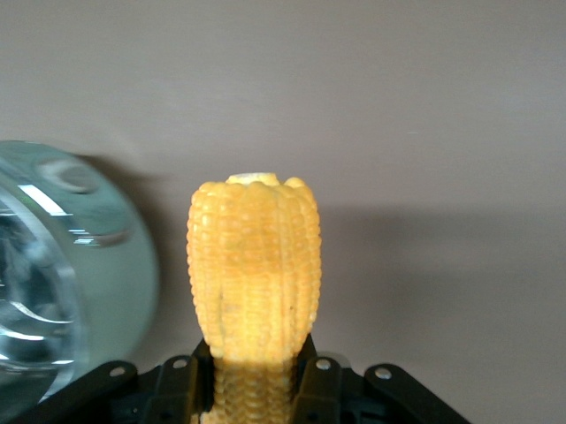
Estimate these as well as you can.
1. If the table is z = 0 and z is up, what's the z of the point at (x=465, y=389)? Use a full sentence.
The point at (x=465, y=389) is 0.0 cm above the table.
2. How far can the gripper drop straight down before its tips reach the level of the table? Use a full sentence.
The fingertips are 19.0 cm off the table.
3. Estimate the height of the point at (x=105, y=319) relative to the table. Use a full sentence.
Measured up from the table, the point at (x=105, y=319) is at 10.8 cm.
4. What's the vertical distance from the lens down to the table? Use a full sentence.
The camera is 34.2 cm above the table.
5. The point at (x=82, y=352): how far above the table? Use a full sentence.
The point at (x=82, y=352) is 12.7 cm above the table.
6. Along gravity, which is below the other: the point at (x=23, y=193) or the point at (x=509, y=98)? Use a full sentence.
The one that's lower is the point at (x=509, y=98).
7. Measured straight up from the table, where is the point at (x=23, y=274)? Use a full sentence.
The point at (x=23, y=274) is 8.6 cm above the table.
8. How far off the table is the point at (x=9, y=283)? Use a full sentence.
The point at (x=9, y=283) is 8.6 cm above the table.
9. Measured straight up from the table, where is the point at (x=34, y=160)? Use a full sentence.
The point at (x=34, y=160) is 9.0 cm above the table.
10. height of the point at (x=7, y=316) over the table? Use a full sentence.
The point at (x=7, y=316) is 8.5 cm above the table.
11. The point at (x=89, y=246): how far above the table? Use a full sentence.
Measured up from the table, the point at (x=89, y=246) is at 10.5 cm.
